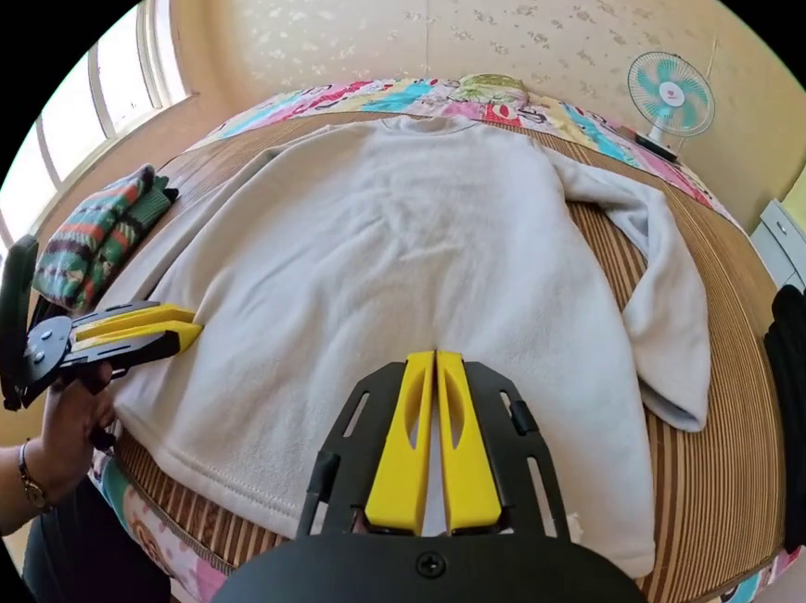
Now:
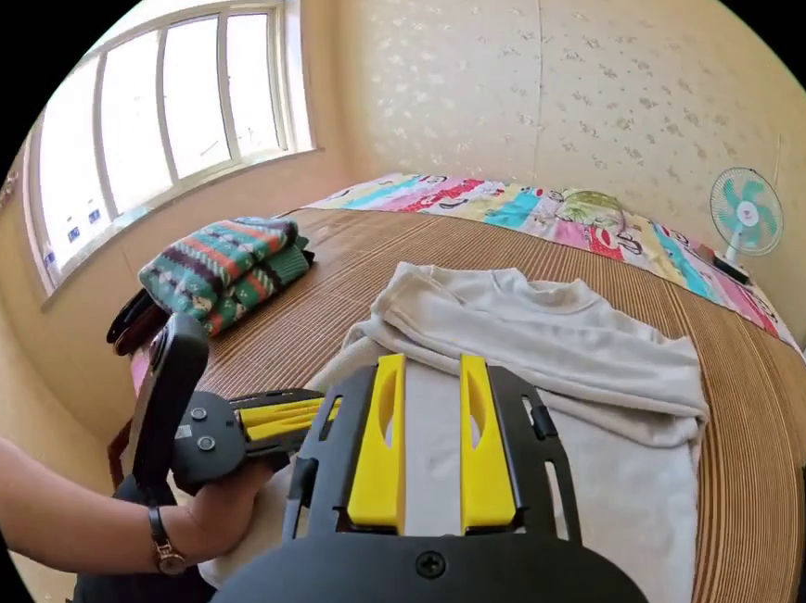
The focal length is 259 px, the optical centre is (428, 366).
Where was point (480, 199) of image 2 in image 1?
[363, 95]
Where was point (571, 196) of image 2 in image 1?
[468, 81]
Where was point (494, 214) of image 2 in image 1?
[374, 103]
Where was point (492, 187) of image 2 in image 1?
[380, 84]
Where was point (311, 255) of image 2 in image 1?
[173, 191]
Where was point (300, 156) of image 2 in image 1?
[175, 107]
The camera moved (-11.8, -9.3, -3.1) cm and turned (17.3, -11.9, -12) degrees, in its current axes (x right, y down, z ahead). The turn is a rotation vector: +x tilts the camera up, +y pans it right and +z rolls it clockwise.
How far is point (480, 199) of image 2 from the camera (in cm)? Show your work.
In image 1: (363, 95)
Lens distortion: too large to triangulate
Depth by eye ≈ 101.0 cm
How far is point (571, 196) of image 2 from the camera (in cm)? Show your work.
In image 1: (468, 81)
Lens distortion: too large to triangulate
Depth by eye ≈ 100.5 cm
